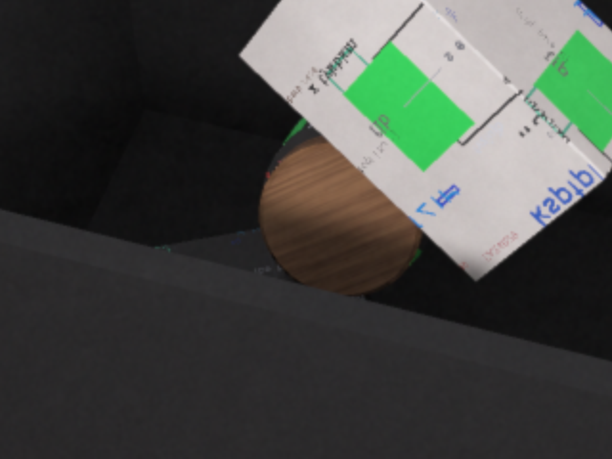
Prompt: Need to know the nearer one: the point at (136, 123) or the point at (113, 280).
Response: The point at (113, 280).

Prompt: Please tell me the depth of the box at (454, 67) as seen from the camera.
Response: 0.495 m.

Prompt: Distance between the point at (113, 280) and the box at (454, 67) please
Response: 0.137 m.

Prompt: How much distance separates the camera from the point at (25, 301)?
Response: 0.508 m.

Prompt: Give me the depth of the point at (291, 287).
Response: 0.470 m.

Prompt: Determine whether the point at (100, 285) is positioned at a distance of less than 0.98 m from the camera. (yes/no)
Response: Yes.

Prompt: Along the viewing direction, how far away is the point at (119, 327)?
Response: 0.503 m.

